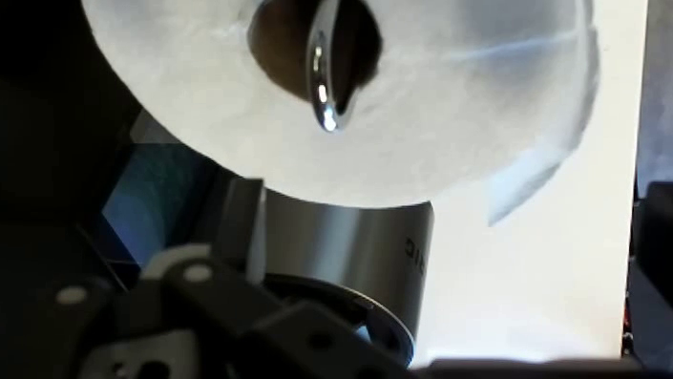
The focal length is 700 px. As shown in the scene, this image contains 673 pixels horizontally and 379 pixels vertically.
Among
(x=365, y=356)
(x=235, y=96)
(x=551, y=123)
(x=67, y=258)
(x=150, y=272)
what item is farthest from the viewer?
(x=67, y=258)

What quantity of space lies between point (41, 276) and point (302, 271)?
125 mm

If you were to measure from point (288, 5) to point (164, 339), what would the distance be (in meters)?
0.107

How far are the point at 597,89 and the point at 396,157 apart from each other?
2.50 inches

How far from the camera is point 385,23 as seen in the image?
18.4 centimetres

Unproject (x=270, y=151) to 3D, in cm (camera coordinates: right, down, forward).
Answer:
(-2.2, -1.3, 23.4)

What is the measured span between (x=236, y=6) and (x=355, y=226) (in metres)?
0.203

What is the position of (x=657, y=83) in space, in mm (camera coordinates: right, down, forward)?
(763, -254, 1672)

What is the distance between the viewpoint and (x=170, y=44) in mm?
209

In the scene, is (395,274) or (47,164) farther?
(395,274)

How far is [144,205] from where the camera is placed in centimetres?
33.8

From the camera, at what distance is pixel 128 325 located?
0.112 m

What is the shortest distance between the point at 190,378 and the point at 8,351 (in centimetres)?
3.0

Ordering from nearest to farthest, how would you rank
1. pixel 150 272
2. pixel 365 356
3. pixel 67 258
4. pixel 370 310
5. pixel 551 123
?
pixel 365 356 < pixel 150 272 < pixel 551 123 < pixel 67 258 < pixel 370 310

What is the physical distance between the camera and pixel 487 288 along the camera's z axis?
70.7 cm

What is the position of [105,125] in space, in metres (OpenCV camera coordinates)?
(-0.113, -0.031, 0.338)

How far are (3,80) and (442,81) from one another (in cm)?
28.7

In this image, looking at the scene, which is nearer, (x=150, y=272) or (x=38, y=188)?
(x=150, y=272)

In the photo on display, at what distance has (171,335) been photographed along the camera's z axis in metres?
0.113

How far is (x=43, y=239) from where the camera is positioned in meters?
0.309

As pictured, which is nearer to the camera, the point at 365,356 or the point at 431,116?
the point at 365,356

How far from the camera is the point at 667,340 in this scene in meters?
2.564

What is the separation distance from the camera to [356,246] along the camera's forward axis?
37.3cm
